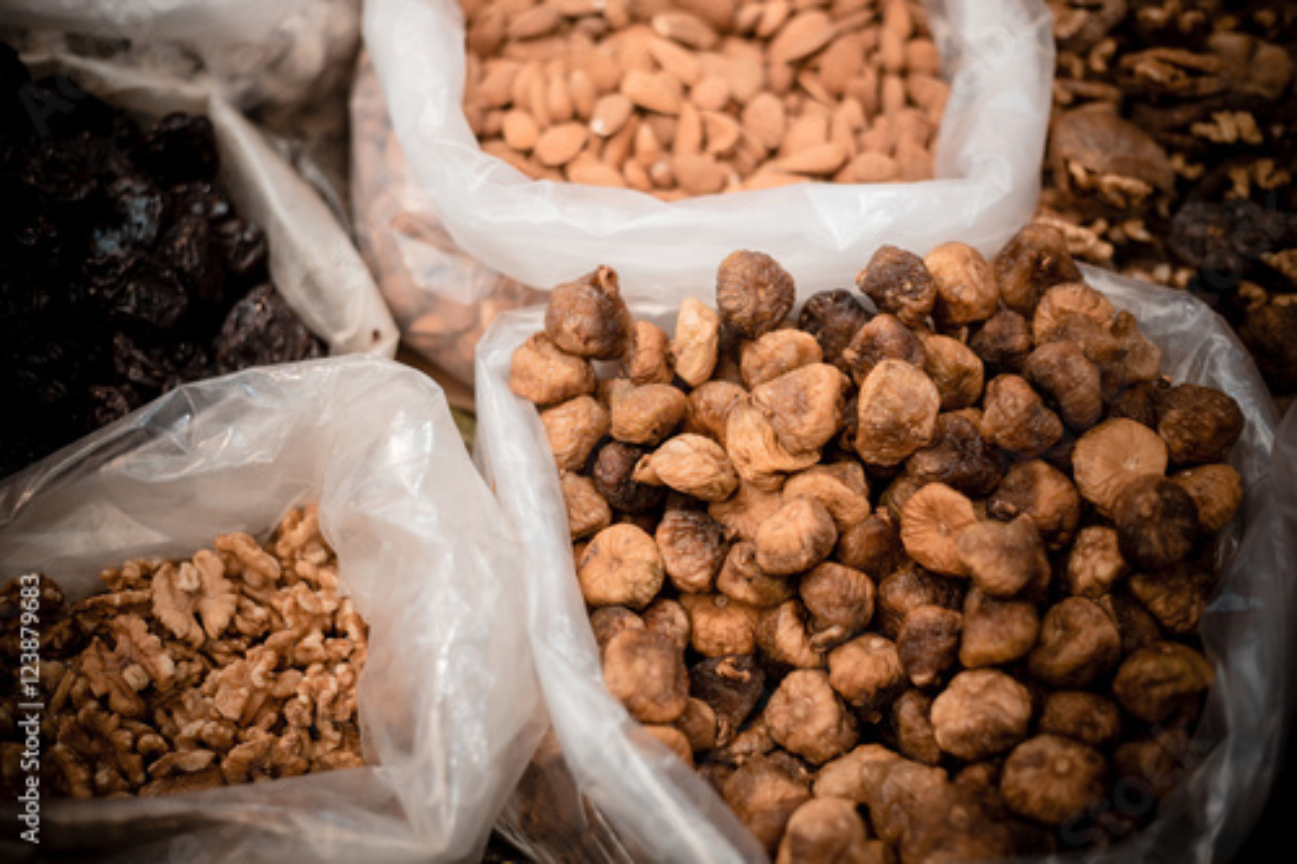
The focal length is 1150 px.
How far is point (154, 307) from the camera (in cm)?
48.4
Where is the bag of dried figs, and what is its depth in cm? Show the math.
Pixel: (686, 803)
Edge pixels: (530, 631), (1293, 608)
Apparent size = sqrt((1293 - 530)^2 + (631 - 608)^2) = 763 px
Real size: about 26.0 cm
Depth = focal length * real size / apparent size = 1150 * 26.0 / 763 = 39.2 cm
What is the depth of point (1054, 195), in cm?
55.8
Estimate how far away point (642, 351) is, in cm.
44.5
